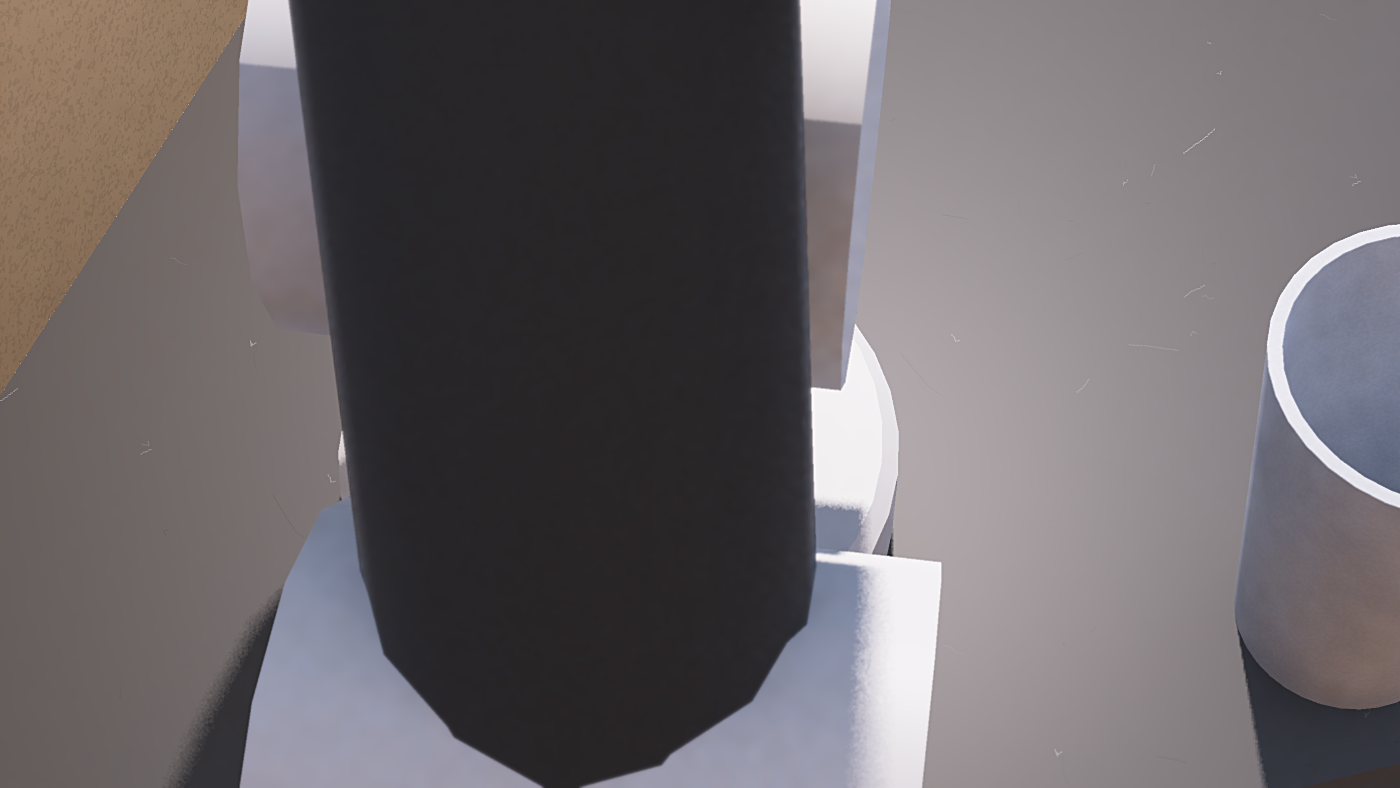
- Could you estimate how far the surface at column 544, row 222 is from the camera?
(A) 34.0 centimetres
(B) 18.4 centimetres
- A
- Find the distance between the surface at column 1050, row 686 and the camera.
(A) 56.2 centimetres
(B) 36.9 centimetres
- A
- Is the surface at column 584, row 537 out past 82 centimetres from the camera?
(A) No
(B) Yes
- A
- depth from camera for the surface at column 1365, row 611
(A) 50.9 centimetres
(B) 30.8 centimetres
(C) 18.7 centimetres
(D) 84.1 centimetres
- A
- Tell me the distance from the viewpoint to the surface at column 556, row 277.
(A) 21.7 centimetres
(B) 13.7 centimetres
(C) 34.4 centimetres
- C
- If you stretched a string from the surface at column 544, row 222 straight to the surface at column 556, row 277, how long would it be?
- 0.9 centimetres
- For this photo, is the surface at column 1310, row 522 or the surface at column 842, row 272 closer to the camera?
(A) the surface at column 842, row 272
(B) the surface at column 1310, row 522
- A
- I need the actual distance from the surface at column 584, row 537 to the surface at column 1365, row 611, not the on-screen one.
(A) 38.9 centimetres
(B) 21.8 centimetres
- B
